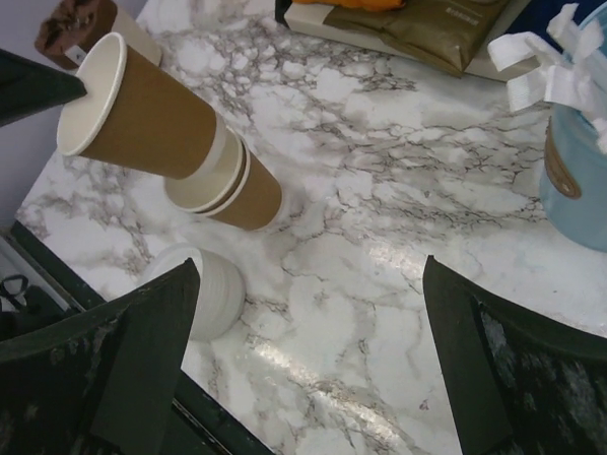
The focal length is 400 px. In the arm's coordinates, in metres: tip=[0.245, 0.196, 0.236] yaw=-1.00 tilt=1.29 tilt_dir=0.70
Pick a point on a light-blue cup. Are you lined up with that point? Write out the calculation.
Light-blue cup: at (592, 191)
Going straight down, the gripper lands at: (423, 334)
Error right in the image ≈ 0.125 m
Error up in the image ≈ 0.063 m
Image right, in the arm's axes = (cos(yaw), sin(yaw)) = (cos(-1.00), sin(-1.00)) = (0.540, -0.841)
Image up, in the arm's axes = (-sin(yaw), cos(yaw)) = (0.841, 0.540)
Move = error right × image right + error up × image up = 0.125 × (0.540, -0.841) + 0.063 × (0.841, 0.540) = (0.120, -0.071) m
Target = tip + move = (0.245, 0.196) + (0.120, -0.071) = (0.365, 0.125) m
Length of the move = √(0.120² + (-0.071)²) = 0.139 m
Lined up (within 0.02 m)? 0.139 ≥ 0.02, so no
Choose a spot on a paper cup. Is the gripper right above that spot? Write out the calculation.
Paper cup: at (141, 121)
Going straight down, the gripper lands at: (423, 334)
Error right in the image ≈ -0.127 m
Error up in the image ≈ 0.117 m
Image right, in the arm's axes = (cos(yaw), sin(yaw)) = (cos(-1.00), sin(-1.00)) = (0.540, -0.841)
Image up, in the arm's axes = (-sin(yaw), cos(yaw)) = (0.841, 0.540)
Move = error right × image right + error up × image up = -0.127 × (0.540, -0.841) + 0.117 × (0.841, 0.540) = (0.030, 0.170) m
Target = tip + move = (0.245, 0.196) + (0.030, 0.170) = (0.275, 0.366) m
Length of the move = √(0.030² + 0.170²) = 0.173 m
Lined up (within 0.02 m)? 0.173 ≥ 0.02, so no
